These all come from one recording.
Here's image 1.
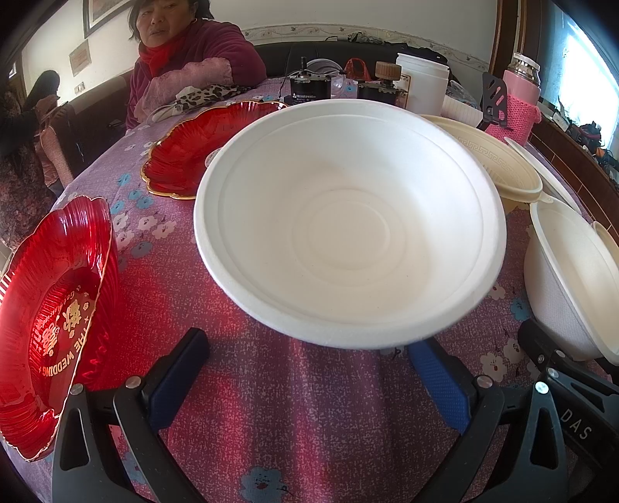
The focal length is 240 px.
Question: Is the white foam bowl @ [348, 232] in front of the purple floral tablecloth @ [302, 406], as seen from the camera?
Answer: Nope.

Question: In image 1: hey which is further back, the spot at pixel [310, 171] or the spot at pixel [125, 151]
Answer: spot at pixel [125, 151]

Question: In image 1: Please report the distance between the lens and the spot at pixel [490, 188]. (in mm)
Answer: 101

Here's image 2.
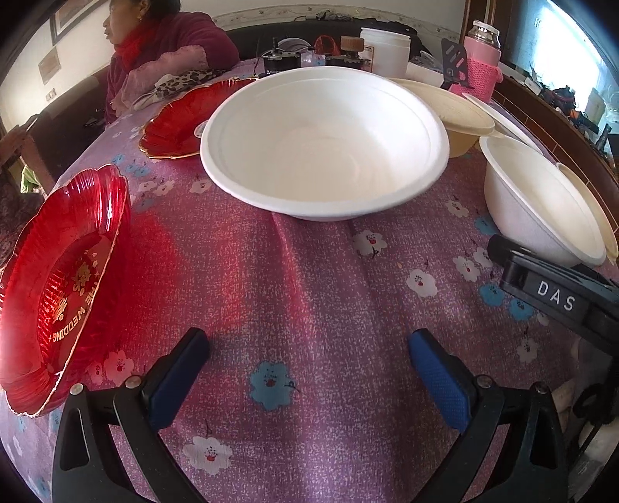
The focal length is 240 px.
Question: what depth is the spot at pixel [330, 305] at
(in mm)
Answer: 128

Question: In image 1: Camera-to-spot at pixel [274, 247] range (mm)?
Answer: 126

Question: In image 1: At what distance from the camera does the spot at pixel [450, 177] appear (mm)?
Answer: 125

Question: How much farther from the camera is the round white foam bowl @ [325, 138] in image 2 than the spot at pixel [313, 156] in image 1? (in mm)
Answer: 29

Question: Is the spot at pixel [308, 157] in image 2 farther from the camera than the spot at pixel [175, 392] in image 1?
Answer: Yep.

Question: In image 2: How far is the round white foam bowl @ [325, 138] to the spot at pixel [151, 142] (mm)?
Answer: 186

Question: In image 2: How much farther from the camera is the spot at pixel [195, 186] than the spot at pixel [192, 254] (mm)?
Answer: 37

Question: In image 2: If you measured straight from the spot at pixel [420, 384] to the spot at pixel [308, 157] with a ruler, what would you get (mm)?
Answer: 172

